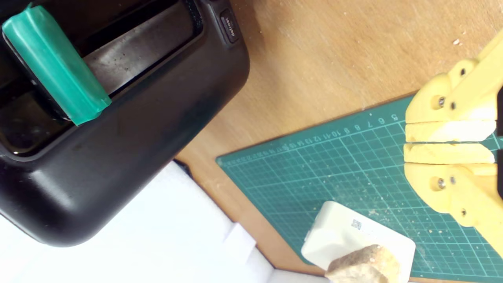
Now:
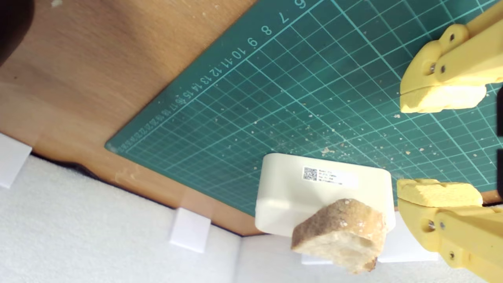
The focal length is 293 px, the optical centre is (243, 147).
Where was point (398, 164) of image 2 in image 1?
[422, 238]
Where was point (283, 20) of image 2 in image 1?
[369, 125]
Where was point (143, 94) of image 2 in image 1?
[262, 136]
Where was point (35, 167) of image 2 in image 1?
hidden
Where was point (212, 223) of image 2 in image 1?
[256, 246]
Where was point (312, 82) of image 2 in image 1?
[376, 163]
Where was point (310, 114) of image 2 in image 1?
[369, 182]
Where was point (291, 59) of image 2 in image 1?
[367, 146]
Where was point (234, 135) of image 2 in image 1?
[310, 179]
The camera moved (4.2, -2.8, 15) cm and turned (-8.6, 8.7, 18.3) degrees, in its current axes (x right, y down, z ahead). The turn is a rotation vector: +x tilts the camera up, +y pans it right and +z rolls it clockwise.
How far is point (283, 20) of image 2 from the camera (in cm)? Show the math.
Same point in image 1: (369, 125)
Lens distortion: small
Without the rotation = (369, 125) rotated by (8.6, -8.7, -18.3) degrees = (303, 52)
Shift in y = 52 - 20 = 32 px
Pixels from centre = 52 - 147 = -95 px
Depth = (focal length * move down - pixels from centre * move ahead) / shift = (293 * (-2.8) - (-95) * 15) / 32 = (-820.4 - (-1425)) / 32 = 604.6 / 32 = 18.9 cm
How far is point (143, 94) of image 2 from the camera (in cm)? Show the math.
Same point in image 1: (262, 136)
Lens distortion: small
Without the rotation = (262, 136) rotated by (8.6, -8.7, -18.3) degrees = (206, 94)
Shift in x = 206 - 143 = 63 px
Pixels from centre = 206 - 243 = -37 px
Depth = (focal length * move right - pixels from centre * move ahead) / shift = (293 * 4.2 - (-37) * 15) / 63 = (1230.6 - (-555)) / 63 = 1785.6 / 63 = 28.3 cm
